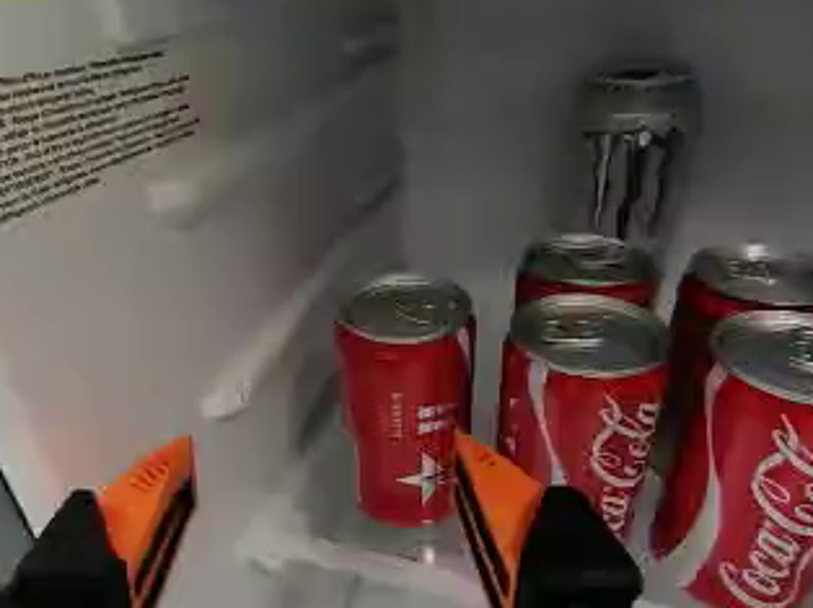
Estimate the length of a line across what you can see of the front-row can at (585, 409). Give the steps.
Real size ≈ 4.6 cm
Opposite edges: (519, 396), (656, 424)
Apparent size = √((656 − 519)² + (424 − 396)²) = 140 px
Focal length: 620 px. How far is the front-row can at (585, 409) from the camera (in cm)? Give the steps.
Distance from the camera = focal length × real size ÷ apparent size = 620 × 4.6 ÷ 140 = 20.4 cm
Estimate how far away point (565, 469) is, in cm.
22.1
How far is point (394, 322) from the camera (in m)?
0.238
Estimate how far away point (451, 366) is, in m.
0.235
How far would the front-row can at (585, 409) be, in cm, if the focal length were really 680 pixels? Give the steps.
Distance from the camera = focal length × real size ÷ apparent size = 680 × 4.6 ÷ 140 = 22.3 cm
